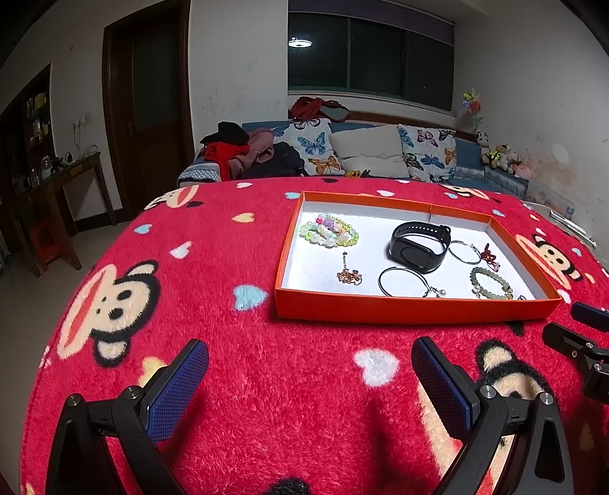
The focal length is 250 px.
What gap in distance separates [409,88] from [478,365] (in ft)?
10.112

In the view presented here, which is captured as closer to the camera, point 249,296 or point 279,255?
point 249,296

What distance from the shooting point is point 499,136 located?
167.2 centimetres

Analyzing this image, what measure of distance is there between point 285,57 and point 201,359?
2.134 meters

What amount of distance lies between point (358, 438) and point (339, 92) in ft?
8.722

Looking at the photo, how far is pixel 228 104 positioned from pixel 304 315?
200.9 cm

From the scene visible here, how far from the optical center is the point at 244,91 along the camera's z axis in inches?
64.16

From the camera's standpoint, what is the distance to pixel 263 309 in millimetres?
192

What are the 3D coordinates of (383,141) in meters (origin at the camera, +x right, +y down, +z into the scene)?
(0.589, -0.818, 1.678)

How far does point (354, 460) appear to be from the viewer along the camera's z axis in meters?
0.093

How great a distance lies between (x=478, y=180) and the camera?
183.2cm

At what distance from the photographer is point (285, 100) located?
1.730 m

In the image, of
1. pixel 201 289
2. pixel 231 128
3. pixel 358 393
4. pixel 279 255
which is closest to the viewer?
pixel 358 393

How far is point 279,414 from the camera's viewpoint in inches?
4.67

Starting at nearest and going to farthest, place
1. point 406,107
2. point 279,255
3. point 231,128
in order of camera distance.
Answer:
point 279,255 < point 231,128 < point 406,107

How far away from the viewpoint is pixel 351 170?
164.7 centimetres

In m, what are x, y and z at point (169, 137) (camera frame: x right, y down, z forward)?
(-1.215, -1.020, 1.813)

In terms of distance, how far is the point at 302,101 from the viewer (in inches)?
69.68

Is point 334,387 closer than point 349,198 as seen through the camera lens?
Yes

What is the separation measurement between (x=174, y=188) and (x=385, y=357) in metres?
2.391

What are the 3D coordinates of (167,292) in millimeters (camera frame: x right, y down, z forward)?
(-132, 41, 207)

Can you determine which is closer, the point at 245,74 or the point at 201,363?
the point at 201,363

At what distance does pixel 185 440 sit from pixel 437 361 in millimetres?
142
